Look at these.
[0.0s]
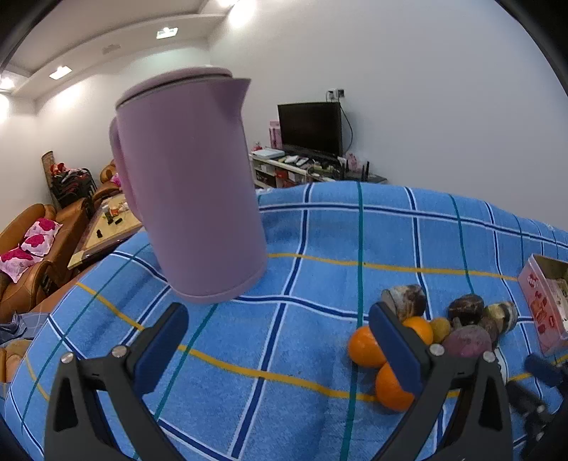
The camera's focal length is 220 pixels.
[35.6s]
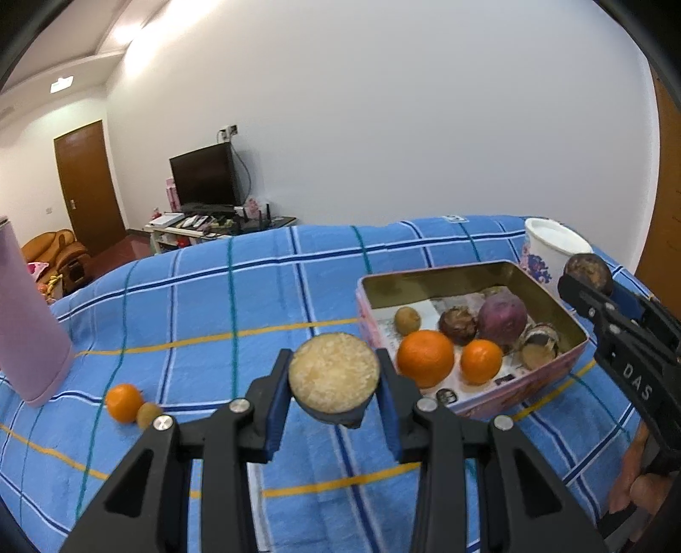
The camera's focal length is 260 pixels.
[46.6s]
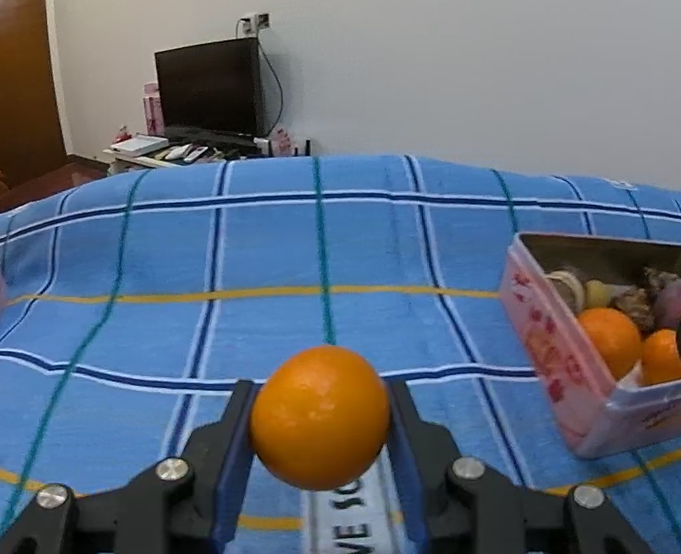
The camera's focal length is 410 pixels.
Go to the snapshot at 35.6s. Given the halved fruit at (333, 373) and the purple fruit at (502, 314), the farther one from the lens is the purple fruit.
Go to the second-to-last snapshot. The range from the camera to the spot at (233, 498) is 0.04 m.
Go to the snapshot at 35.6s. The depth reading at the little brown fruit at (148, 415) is 0.15 m.
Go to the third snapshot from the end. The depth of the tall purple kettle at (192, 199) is 0.17 m.
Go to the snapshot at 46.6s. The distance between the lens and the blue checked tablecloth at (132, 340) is 0.23 m.
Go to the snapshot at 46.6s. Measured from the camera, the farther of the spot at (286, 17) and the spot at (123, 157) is the spot at (123, 157).
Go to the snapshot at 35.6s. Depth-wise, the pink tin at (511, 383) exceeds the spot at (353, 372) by 0.04 m.
